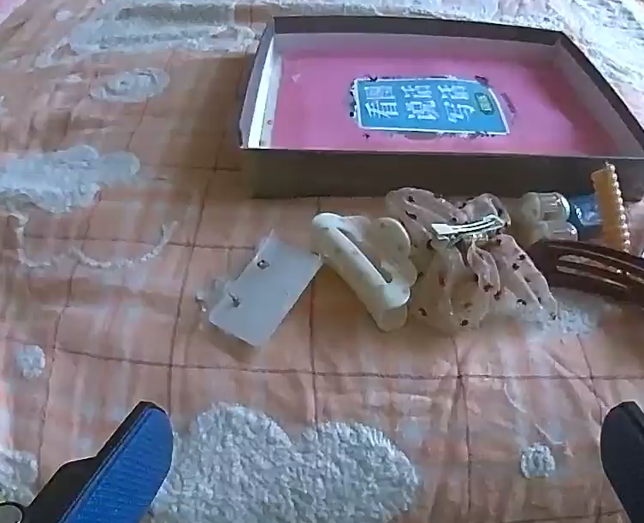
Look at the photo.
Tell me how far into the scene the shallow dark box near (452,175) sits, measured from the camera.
338 millimetres.

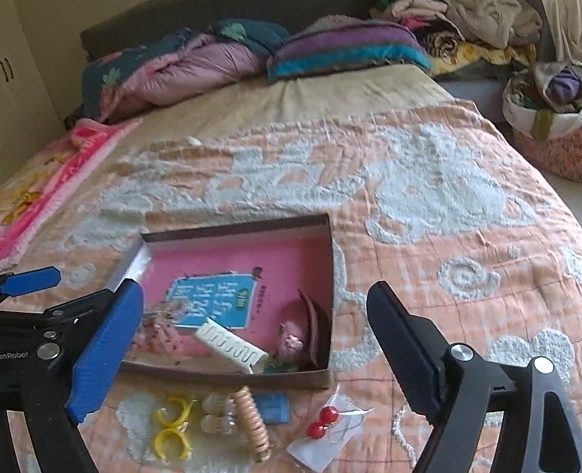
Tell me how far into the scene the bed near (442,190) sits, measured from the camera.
471 millimetres.

